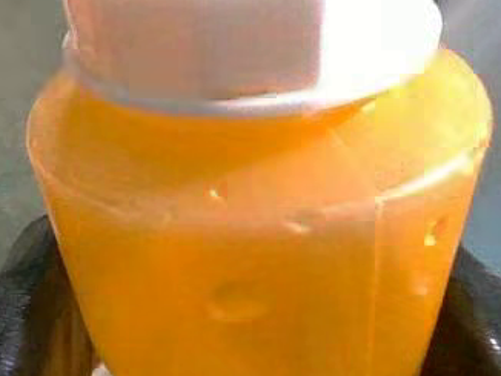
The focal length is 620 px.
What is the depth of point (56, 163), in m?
0.064
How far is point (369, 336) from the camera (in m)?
0.062
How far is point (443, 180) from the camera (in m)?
0.057
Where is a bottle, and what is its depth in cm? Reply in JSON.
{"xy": [258, 135], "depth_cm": 5.6}
